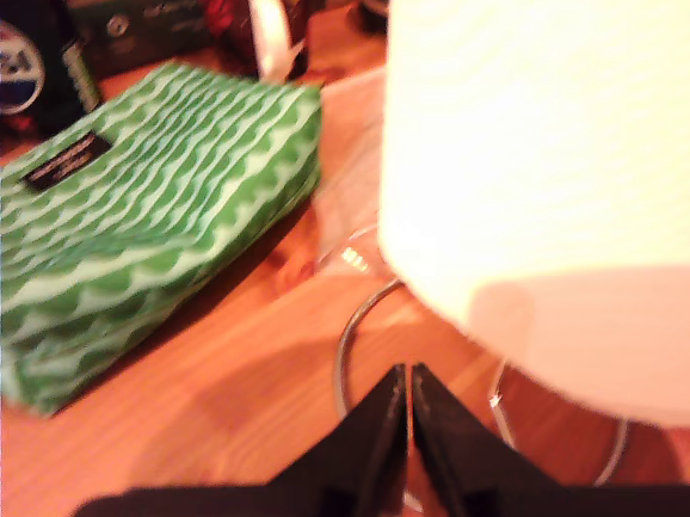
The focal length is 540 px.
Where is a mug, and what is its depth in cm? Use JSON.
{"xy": [256, 8], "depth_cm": 35.3}
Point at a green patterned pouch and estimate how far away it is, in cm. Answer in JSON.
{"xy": [176, 173], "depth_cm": 29.3}
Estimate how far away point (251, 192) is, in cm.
26.9
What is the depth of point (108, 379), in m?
0.251
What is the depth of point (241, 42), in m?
0.382
